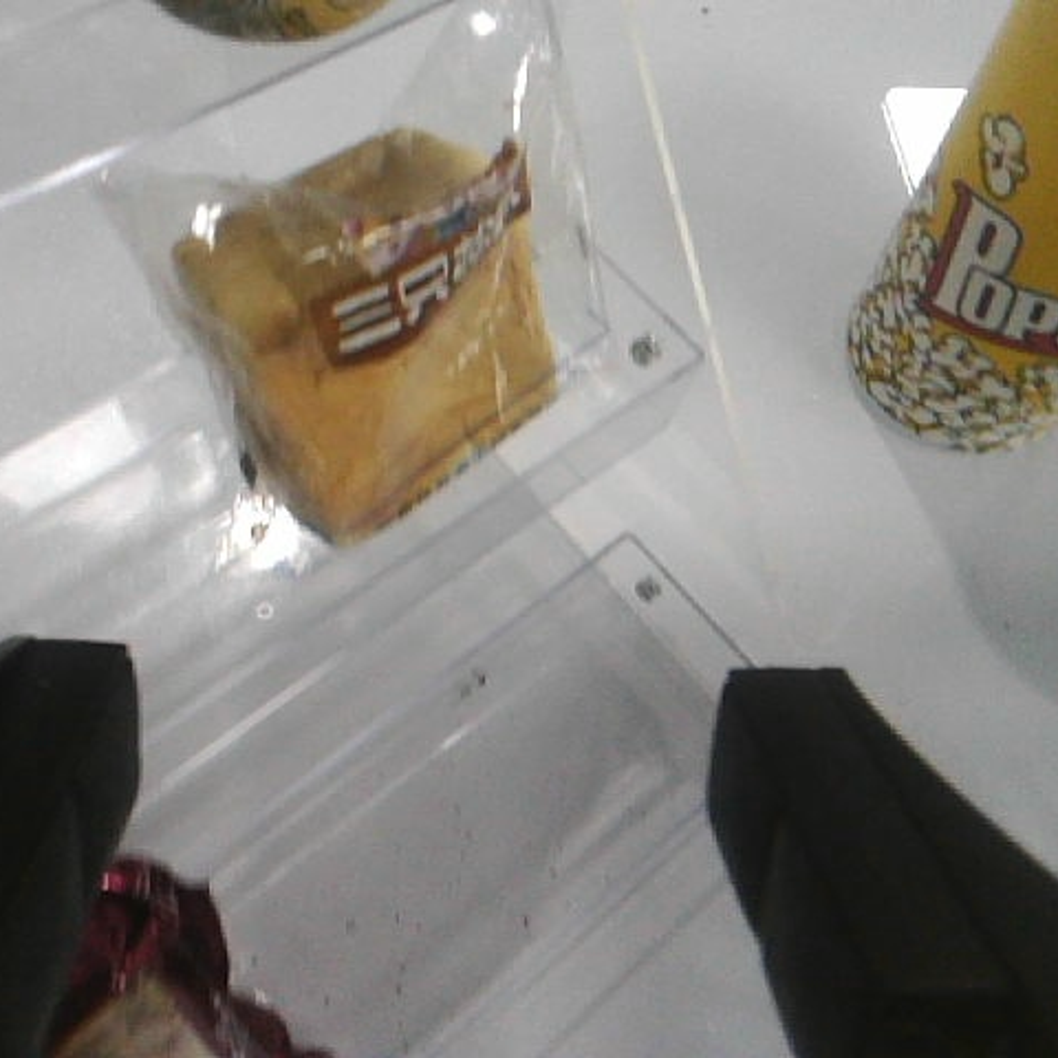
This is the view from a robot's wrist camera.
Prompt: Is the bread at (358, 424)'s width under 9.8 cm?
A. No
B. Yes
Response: B

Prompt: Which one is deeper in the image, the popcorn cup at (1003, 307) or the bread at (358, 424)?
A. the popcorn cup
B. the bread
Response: A

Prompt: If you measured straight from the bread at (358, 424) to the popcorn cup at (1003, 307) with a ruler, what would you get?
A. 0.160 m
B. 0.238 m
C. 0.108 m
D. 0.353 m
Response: B

